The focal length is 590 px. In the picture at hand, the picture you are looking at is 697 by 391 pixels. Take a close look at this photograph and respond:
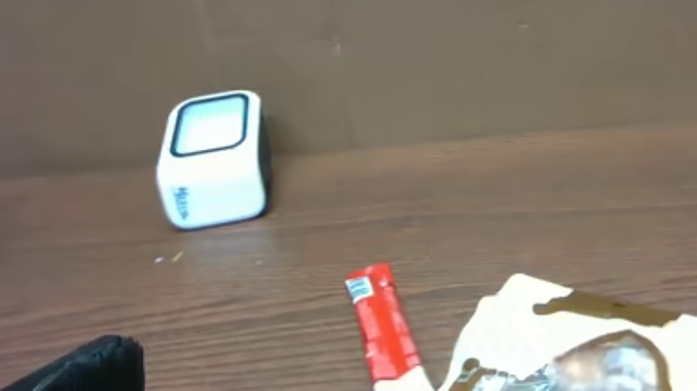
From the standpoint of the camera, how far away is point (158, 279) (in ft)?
1.66

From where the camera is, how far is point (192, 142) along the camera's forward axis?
0.57 meters

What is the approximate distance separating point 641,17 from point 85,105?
0.62m

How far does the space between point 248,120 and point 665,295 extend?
39.7 cm

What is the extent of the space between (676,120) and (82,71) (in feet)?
2.15

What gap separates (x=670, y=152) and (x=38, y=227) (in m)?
0.63

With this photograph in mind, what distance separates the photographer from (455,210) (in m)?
0.50

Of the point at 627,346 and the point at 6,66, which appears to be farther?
the point at 6,66

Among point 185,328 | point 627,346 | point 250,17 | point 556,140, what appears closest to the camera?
point 627,346

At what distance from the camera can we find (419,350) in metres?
0.37

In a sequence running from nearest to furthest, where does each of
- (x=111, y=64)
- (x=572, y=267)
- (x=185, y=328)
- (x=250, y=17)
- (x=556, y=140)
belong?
1. (x=572, y=267)
2. (x=185, y=328)
3. (x=556, y=140)
4. (x=250, y=17)
5. (x=111, y=64)

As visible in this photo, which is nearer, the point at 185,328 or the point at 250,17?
the point at 185,328

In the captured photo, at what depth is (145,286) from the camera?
1.632 ft

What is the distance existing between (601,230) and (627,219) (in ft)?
0.09

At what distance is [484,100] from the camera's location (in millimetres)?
605

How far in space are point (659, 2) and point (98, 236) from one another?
582 mm

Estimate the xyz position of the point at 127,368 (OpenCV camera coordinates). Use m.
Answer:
(-0.034, 0.027, 0.099)

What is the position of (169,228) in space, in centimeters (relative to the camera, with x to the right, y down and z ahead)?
(-16.4, 3.0, 58.0)

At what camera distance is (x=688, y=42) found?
0.53 metres

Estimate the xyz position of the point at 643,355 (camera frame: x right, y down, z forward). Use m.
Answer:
(0.143, 0.078, 0.273)

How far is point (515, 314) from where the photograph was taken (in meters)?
0.34

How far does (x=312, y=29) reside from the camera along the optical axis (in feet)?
2.01
